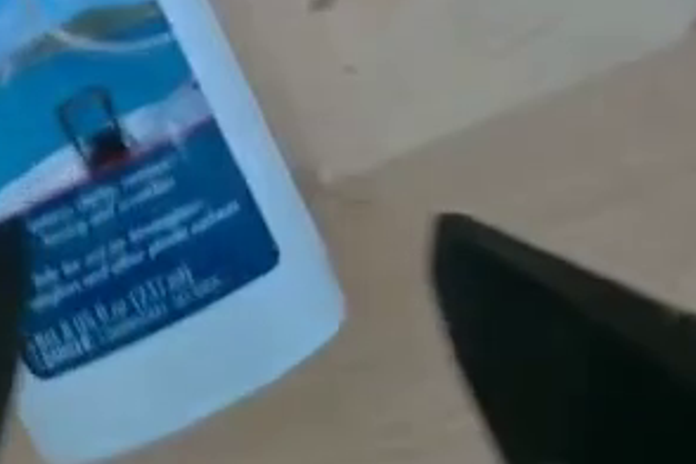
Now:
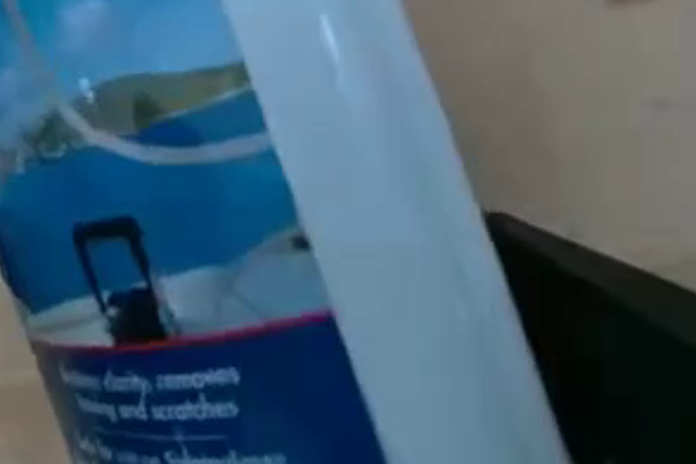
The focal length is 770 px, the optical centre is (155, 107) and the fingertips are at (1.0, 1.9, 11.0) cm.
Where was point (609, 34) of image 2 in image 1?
[314, 28]
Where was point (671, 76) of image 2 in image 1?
[350, 52]
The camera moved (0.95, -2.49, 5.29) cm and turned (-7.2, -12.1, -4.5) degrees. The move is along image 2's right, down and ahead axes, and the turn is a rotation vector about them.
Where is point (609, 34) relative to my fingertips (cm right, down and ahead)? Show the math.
In image 1: (314, 28)
Lens distortion: small
Without the rotation = (314, 28) rotated by (7.2, 12.1, 4.5) degrees = (510, -60)
Disparity in x = 510 - 609 = -99 px
Pixels from centre = 510 - 155 = 355 px
Depth = (focal length · move right - pixels from centre · move ahead) / disparity = (770 · 0.95 - 355 · 5.29) / (-99) = (731.5 - 1877.95) / (-99) = -1146.45 / (-99) = 11.6 cm
Right of the camera = (x - centre x) · depth / focal length = (609 - 155) · 11.6 / 770 = 6.8 cm
Down from the camera = (y - centre y) · depth / focal length = (34 - 107) · 11.6 / 770 = -1.1 cm
From the fingertips = (right, down, depth) - fingertips = (6.8, -1.1, 11.6) - (1.0, 1.9, 11.0) = (5.8, -3.0, 0.6) cm
Would closing now pinch that exact spot? no
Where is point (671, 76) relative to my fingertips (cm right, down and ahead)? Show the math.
In image 1: (350, 52)
Lens distortion: small
Without the rotation = (350, 52) rotated by (7.2, 12.1, 4.5) degrees = (549, -32)
Disparity in x = 549 - 671 = -122 px
Pixels from centre = 549 - 155 = 394 px
Depth = (focal length · move right - pixels from centre · move ahead) / disparity = (770 · 0.95 - 394 · 5.29) / (-122) = (731.5 - 2084.26) / (-122) = -1352.76 / (-122) = 11.1 cm
Right of the camera = (x - centre x) · depth / focal length = (671 - 155) · 11.1 / 770 = 7.4 cm
Down from the camera = (y - centre y) · depth / focal length = (76 - 107) · 11.1 / 770 = -0.4 cm
From the fingertips = (right, down, depth) - fingertips = (7.4, -0.4, 11.1) - (1.0, 1.9, 11.0) = (6.4, -2.3, 0.1) cm
Would closing now pinch that exact spot? no
